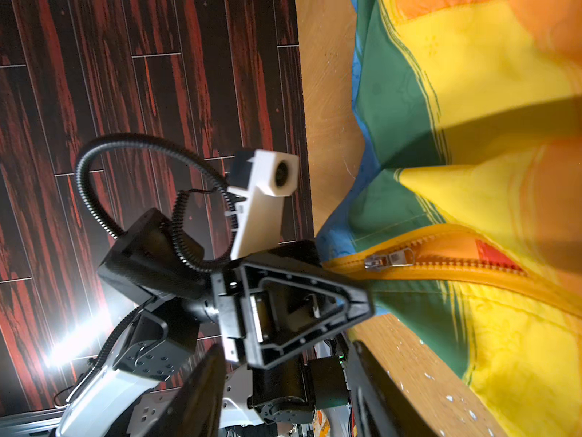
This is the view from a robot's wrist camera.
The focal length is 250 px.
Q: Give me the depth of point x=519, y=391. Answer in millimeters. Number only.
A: 110
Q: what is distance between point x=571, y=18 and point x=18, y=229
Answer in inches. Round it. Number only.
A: 36
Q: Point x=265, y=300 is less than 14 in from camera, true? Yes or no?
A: yes
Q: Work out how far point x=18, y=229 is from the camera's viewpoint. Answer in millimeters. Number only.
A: 575
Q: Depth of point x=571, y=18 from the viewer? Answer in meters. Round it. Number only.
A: 0.07
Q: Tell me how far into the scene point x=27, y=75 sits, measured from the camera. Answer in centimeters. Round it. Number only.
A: 52
